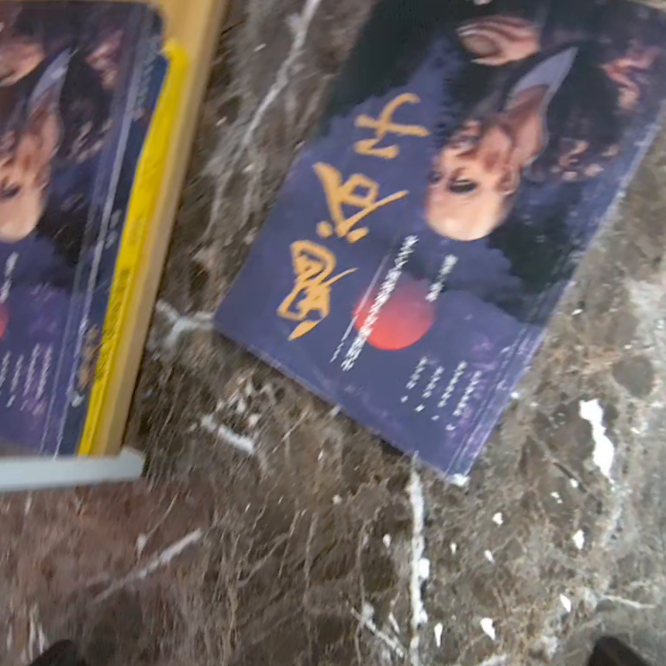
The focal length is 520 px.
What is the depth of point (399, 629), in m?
0.249
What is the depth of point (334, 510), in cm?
26.8
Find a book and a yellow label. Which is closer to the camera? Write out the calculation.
Book: at (467, 160), depth ~ 24.8 cm
Yellow label: at (131, 260), depth ~ 27.4 cm
Depths: 24.8 < 27.4
Closer: book
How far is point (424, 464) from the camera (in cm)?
25.4
